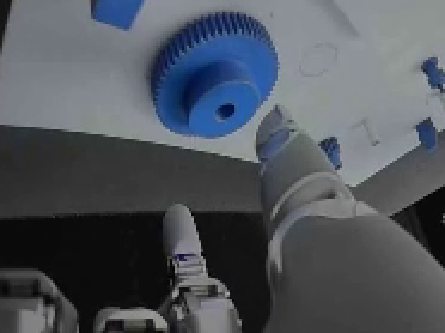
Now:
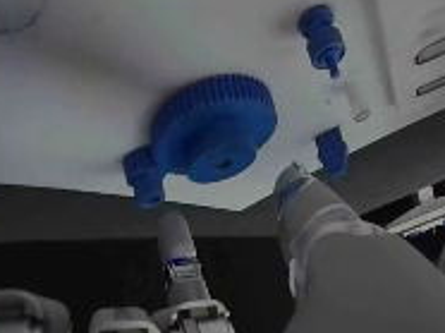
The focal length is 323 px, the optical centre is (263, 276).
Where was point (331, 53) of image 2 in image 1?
[440, 82]
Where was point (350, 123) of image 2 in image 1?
[441, 114]
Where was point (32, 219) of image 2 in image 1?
[238, 191]
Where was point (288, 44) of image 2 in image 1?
[415, 76]
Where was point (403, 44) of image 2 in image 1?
out of view
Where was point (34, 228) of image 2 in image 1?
[232, 200]
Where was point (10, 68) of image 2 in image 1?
[298, 91]
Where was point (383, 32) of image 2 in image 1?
out of view
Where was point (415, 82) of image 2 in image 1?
out of view
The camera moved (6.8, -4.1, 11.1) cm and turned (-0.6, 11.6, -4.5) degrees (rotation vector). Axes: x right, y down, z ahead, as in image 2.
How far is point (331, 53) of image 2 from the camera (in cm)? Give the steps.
In image 1: (440, 82)
Lens distortion: too large to triangulate
Estimated depth ≈ 10.2 cm
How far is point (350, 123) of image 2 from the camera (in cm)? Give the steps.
In image 1: (441, 114)
Lens distortion: too large to triangulate
Estimated depth ≈ 20.6 cm
